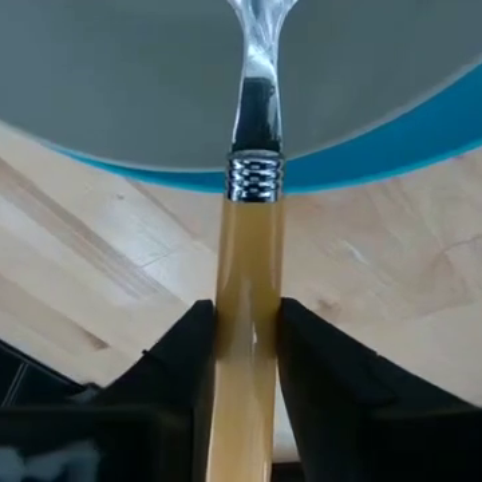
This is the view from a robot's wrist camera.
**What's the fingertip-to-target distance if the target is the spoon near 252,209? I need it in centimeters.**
3 cm from the fingertips.

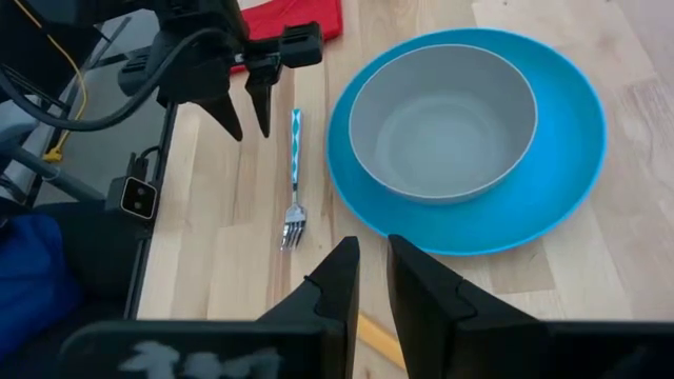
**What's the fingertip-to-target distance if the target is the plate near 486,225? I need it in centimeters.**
22 cm from the fingertips.

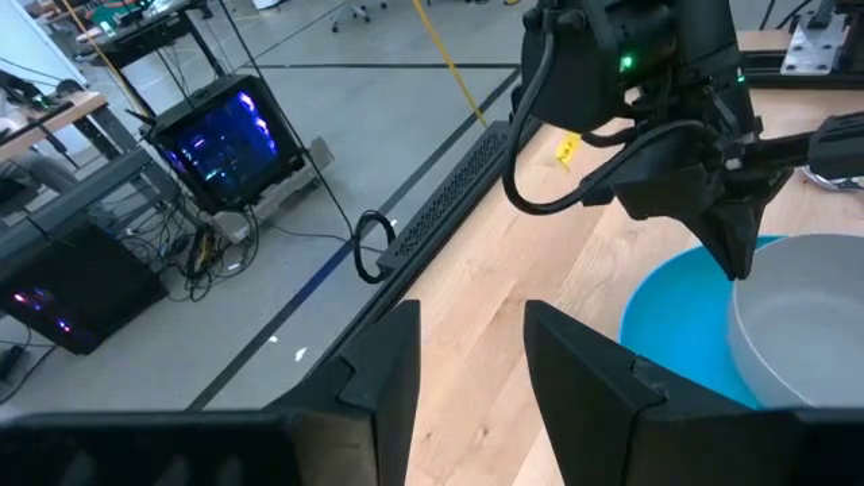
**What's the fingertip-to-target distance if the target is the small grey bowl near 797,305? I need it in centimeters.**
37 cm from the fingertips.

